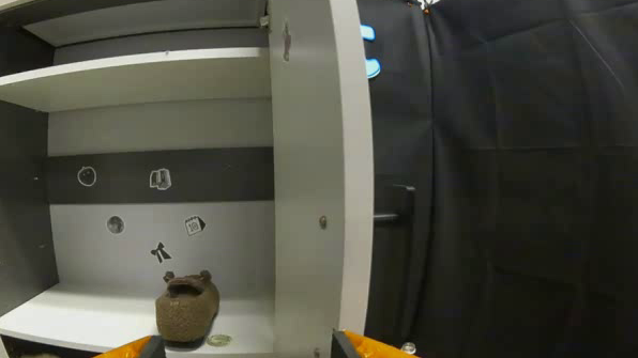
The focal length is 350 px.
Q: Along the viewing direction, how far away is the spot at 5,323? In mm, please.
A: 329
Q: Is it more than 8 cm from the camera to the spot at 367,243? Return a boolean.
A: True
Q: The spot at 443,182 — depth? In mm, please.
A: 1257
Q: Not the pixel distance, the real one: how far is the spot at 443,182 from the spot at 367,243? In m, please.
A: 1.184
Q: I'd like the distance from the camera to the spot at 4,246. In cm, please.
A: 39.7
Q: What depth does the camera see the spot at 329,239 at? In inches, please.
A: 7.5
